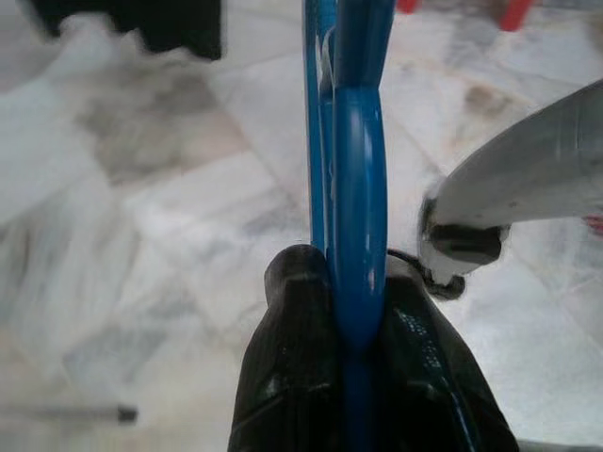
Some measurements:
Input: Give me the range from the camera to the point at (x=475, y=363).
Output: 63 mm
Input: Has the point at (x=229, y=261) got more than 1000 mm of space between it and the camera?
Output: no
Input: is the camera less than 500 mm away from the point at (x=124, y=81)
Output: no
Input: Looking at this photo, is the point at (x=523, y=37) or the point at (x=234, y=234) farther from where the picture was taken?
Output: the point at (x=523, y=37)
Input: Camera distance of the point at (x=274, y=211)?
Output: 815 mm
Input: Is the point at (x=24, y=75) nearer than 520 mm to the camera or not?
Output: no
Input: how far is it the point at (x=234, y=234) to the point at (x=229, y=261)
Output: 59 mm
